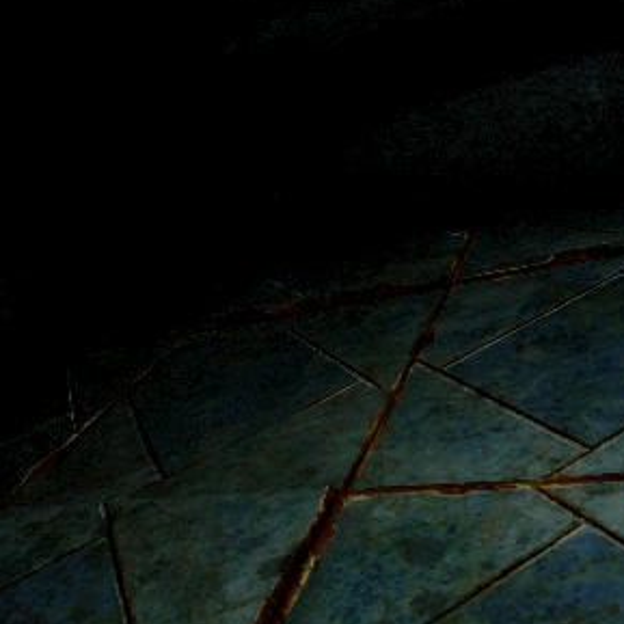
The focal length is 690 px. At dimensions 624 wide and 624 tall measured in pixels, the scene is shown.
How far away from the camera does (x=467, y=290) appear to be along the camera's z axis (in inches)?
78.0

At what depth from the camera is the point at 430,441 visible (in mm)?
1322

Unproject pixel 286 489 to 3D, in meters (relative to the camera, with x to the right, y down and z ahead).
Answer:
(-0.04, 0.36, 1.36)

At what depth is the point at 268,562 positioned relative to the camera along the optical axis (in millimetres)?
1110

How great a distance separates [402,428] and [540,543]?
47cm

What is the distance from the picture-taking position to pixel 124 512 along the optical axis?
1.44 m

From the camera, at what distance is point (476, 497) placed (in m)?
1.12

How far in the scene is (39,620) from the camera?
1197 millimetres

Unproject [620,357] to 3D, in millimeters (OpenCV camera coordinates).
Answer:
(635, 98, 1351)

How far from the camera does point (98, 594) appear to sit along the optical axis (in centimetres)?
120

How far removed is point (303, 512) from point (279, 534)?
0.06 meters

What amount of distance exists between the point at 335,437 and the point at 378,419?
0.10 m

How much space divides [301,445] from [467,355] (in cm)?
45

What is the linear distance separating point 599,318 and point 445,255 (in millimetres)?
741

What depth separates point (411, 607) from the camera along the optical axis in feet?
3.10

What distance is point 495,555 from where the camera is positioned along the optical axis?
3.20 feet

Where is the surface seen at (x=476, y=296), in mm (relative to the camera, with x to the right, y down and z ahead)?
(470, -33, 1914)

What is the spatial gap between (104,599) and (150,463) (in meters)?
0.52
